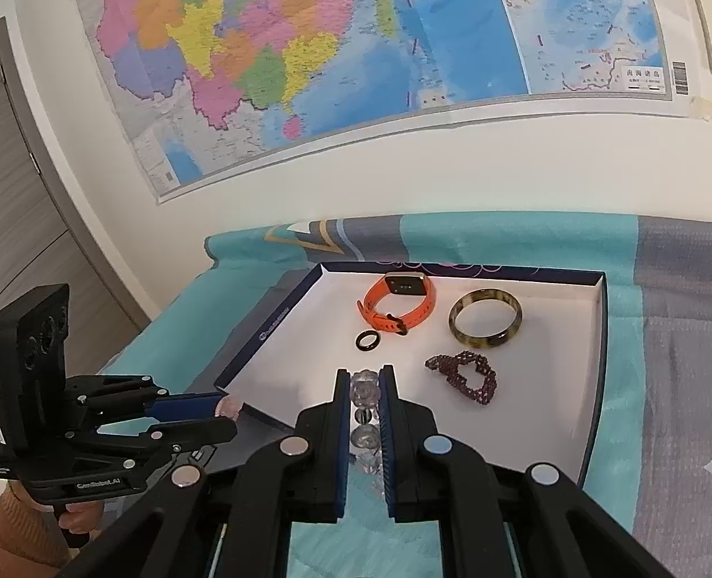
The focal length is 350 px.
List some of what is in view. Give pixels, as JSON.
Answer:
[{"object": "clear crystal bead bracelet", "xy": [364, 400]}]

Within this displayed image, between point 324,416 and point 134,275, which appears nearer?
point 324,416

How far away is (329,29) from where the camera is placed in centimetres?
28.2

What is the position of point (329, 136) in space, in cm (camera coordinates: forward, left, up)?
(37.9, 3.2, 17.8)

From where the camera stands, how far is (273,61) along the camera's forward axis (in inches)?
13.30

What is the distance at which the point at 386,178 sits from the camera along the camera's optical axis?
379 millimetres

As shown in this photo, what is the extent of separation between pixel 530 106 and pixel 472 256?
0.17 m

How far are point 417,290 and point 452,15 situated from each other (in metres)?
0.26

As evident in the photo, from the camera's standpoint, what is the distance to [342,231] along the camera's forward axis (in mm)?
435

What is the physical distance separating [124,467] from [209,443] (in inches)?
2.28

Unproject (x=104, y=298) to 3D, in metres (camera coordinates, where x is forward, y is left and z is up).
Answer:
(1.202, 1.069, -0.037)

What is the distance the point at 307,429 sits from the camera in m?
0.09

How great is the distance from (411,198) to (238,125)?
0.27 m

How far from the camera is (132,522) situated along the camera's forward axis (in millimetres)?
44

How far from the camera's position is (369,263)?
0.36 meters

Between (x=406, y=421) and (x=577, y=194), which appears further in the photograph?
(x=577, y=194)

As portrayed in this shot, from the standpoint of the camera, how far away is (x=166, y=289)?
1.12 m

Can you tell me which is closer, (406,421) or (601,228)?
(406,421)
